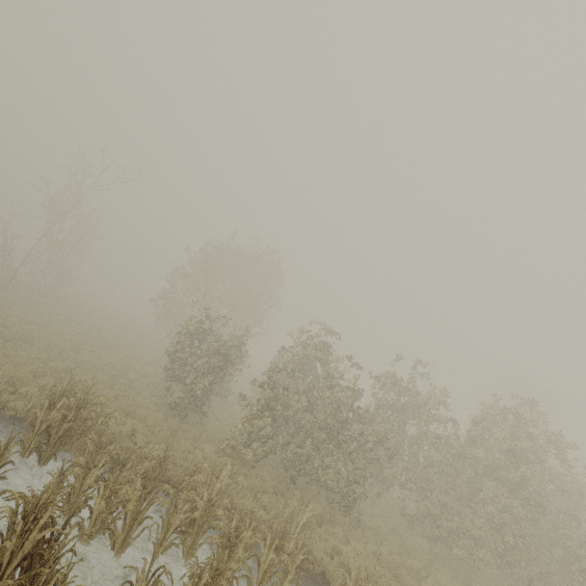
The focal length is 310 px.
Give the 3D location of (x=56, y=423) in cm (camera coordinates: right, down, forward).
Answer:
(-587, 326, 771)

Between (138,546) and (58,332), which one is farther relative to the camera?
(58,332)

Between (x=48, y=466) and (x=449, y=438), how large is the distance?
1442cm

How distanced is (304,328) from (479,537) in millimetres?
10617

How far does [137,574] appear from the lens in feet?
16.6

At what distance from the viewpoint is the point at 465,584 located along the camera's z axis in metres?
10.6

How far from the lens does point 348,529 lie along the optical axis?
10.9 m

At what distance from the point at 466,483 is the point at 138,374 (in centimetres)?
1714

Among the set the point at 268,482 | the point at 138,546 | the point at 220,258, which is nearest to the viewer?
the point at 138,546

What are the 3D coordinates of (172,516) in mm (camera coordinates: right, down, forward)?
(-2618, 4849, 6637)

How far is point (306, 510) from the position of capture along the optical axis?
336 inches

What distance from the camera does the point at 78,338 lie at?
1985 cm

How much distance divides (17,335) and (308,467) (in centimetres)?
1448

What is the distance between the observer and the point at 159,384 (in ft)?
60.1

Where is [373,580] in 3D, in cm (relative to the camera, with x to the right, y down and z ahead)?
(214, 767, 802)

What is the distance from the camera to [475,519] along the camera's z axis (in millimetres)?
11507

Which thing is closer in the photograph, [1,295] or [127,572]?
[127,572]

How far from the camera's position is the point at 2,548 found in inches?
181

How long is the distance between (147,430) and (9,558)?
6940mm

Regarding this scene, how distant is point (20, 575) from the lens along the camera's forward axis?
4.74 metres

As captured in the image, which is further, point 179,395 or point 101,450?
point 179,395

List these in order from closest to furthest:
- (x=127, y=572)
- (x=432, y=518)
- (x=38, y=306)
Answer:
(x=127, y=572), (x=432, y=518), (x=38, y=306)

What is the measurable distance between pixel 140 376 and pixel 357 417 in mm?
12178
